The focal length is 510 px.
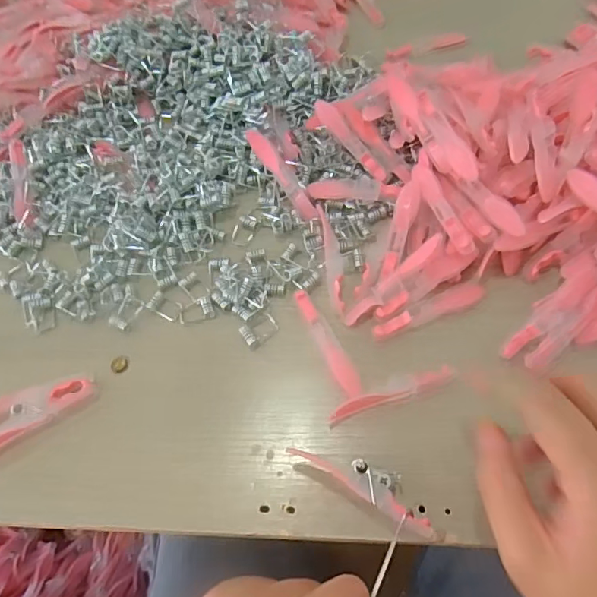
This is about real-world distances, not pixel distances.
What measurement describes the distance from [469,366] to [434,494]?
0.253 ft

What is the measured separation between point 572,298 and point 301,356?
0.166 m

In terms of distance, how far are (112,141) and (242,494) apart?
0.968ft

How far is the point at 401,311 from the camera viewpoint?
319mm

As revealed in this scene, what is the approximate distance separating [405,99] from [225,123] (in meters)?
0.144

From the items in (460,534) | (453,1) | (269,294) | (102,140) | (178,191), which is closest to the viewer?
(460,534)

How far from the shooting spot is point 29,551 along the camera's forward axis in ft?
2.099

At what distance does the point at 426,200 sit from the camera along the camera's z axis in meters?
0.341

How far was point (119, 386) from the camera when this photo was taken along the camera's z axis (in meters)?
0.315

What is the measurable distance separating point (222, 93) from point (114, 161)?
10.3 centimetres

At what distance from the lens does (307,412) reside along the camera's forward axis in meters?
0.298

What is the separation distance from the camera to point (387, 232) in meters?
0.342

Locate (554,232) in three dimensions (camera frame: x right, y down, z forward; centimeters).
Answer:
(16.4, -4.3, 32.5)

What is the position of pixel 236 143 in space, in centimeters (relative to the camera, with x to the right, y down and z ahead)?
(-4.9, -12.3, 40.1)

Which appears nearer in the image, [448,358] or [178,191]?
[448,358]

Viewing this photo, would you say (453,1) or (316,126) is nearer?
(316,126)

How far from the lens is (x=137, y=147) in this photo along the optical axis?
1.316 ft

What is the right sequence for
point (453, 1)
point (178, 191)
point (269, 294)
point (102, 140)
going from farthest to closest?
point (453, 1)
point (102, 140)
point (178, 191)
point (269, 294)

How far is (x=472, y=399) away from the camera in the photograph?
290 millimetres

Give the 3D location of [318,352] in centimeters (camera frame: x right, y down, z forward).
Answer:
(1.2, 3.3, 31.3)

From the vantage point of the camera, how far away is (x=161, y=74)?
0.430 metres

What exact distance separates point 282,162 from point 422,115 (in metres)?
0.102

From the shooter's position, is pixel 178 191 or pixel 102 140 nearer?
pixel 178 191
